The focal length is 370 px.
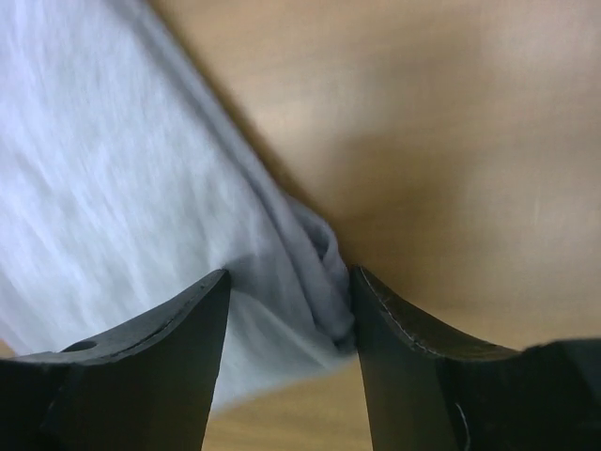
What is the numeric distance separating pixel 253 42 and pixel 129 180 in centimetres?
8.1

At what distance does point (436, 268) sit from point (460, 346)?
0.072 metres

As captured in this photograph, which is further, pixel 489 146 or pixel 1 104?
pixel 1 104

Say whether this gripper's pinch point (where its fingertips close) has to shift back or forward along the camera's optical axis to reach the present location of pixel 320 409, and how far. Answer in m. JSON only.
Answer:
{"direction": "forward", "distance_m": 0.034}

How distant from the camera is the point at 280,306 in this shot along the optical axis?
0.155 metres

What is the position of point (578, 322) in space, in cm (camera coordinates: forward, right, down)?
(13.1, 9.9, 3.4)

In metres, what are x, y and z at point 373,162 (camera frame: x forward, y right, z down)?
(0.135, 0.026, -0.024)

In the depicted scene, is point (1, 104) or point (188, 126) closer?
point (188, 126)

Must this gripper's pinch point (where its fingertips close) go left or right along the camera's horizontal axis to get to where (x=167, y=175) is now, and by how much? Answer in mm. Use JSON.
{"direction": "left", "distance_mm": 52}

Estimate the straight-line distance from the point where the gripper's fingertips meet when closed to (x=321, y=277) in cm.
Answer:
1.3

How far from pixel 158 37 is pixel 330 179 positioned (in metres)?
0.087

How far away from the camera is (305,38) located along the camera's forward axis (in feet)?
0.418

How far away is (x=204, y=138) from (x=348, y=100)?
0.190 ft

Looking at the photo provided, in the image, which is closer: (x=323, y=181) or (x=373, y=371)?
(x=373, y=371)

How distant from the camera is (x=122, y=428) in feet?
0.214

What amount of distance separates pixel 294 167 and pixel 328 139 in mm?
17

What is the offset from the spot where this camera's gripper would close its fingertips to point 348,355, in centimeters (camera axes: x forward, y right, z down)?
(1.1, 2.5, 3.6)

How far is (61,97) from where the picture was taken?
16.2 centimetres

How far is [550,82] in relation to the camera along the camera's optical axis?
0.110 meters

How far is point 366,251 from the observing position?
0.148 meters

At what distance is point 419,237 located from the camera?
0.139 metres

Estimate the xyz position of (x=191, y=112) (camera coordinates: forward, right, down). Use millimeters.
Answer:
(144, -43, -45)

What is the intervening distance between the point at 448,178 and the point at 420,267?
35 millimetres

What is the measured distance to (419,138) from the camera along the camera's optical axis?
0.127 m

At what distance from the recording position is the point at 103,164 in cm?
16.6

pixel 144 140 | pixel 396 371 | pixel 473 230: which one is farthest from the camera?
pixel 144 140

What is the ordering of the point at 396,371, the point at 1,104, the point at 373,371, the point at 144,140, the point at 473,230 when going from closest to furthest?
the point at 396,371, the point at 373,371, the point at 473,230, the point at 144,140, the point at 1,104
